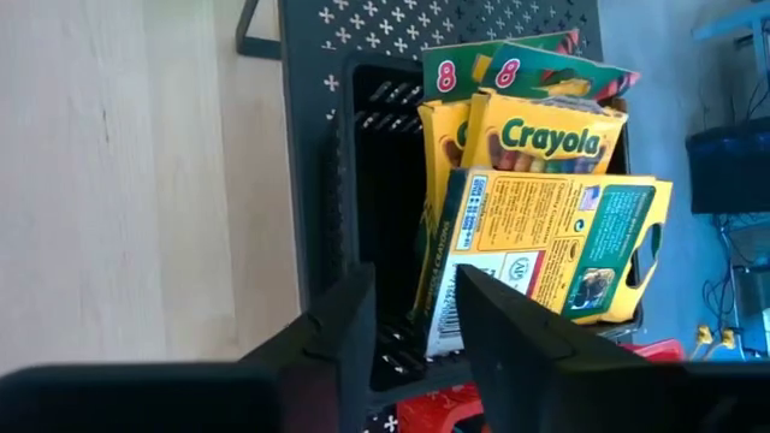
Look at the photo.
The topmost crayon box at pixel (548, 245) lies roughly 0.06 meters from the fingertips.
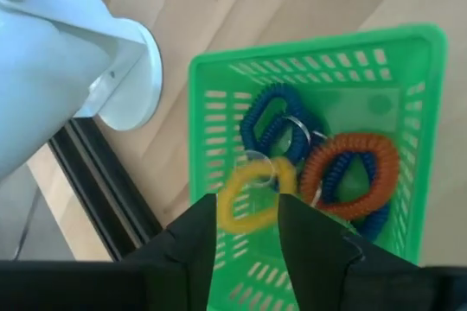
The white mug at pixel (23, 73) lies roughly 0.15 meters from the fingertips.
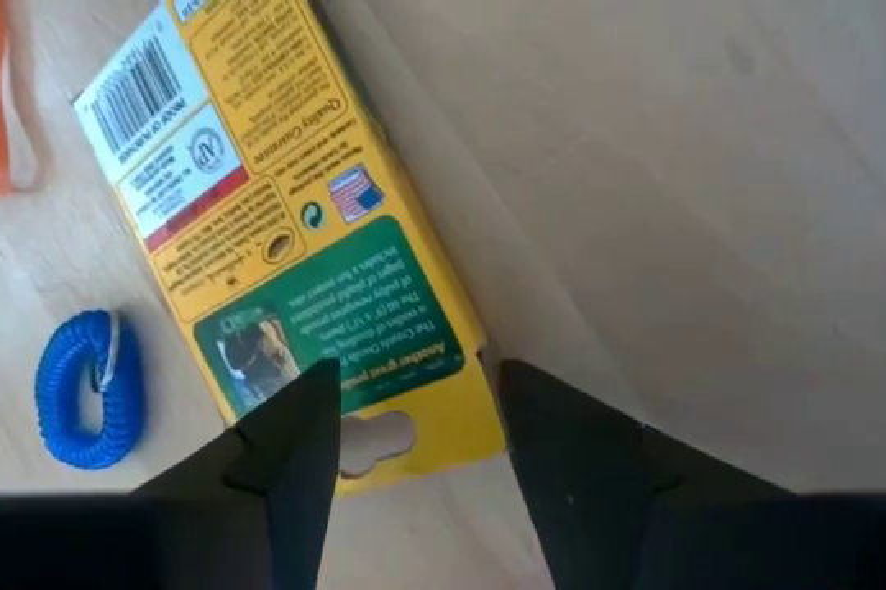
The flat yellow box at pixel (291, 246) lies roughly 0.04 meters from the fingertips.
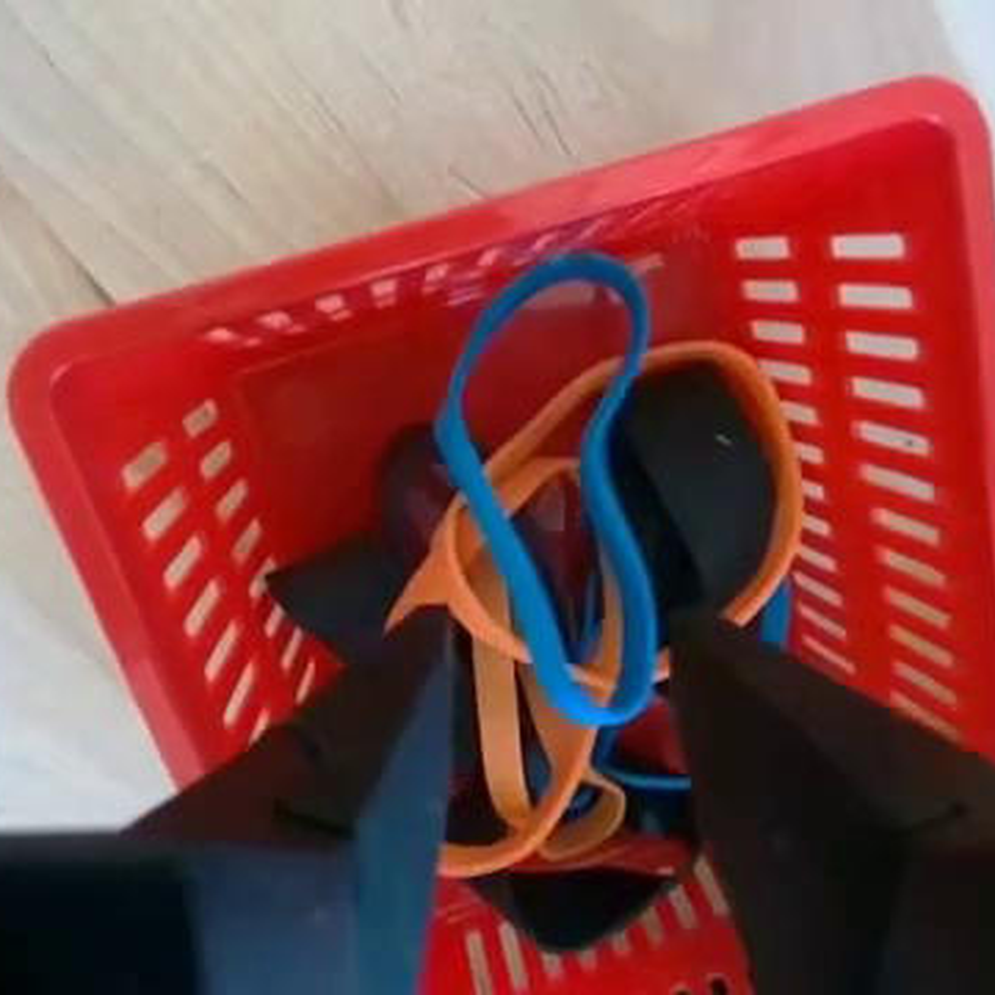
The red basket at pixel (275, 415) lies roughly 0.07 meters from the fingertips.
